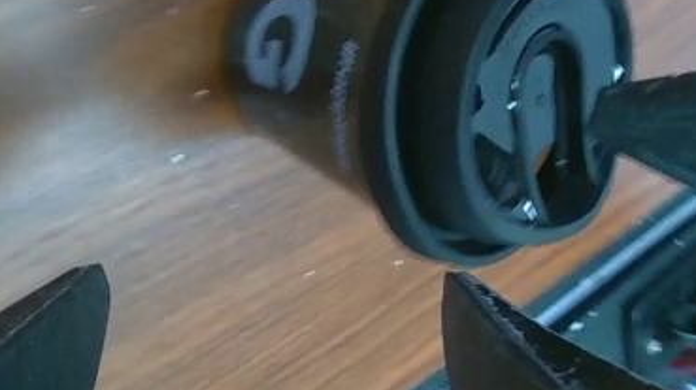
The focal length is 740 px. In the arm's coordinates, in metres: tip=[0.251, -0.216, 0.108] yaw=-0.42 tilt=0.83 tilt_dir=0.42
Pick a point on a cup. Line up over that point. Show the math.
Cup: at (329, 63)
Going straight down, the gripper lands at: (92, 174)
Gap right in the picture: about 0.037 m
Gap up in the picture: about 0.039 m
Picture right, in the arm's axes = (cos(yaw), sin(yaw)) = (cos(-0.42), sin(-0.42)) = (0.913, -0.408)
Picture up, in the arm's axes = (-sin(yaw), cos(yaw)) = (0.408, 0.913)
Move = gap right * picture right + gap up * picture up = 0.037 * (0.913, -0.408) + 0.039 * (0.408, 0.913) = (0.050, 0.021) m
New position = tip + move = (0.251, -0.216) + (0.050, 0.021) = (0.301, -0.195) m
Length of the move = sqrt(0.050^2 + 0.021^2) = 0.054 m
Lined up to begin with (within 0.02 m)? 0.054 >= 0.02, so no
